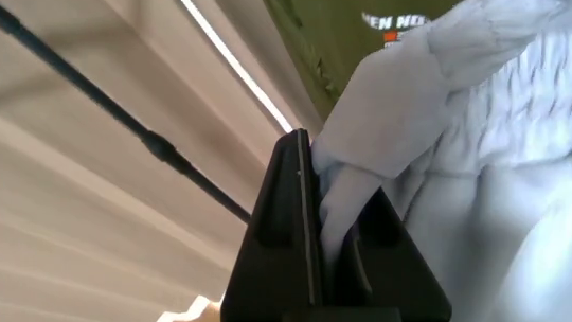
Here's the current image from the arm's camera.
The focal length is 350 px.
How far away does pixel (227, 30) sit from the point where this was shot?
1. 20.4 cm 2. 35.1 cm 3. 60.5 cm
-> 3
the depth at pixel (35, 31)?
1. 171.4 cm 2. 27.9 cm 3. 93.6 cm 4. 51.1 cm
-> 4
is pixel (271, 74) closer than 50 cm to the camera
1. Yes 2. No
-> 2
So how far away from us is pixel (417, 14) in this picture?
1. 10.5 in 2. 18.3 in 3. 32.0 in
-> 2
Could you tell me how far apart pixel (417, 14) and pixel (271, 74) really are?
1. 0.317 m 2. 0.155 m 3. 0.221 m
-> 1
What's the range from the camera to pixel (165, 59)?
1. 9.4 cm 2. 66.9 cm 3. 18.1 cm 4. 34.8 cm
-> 2
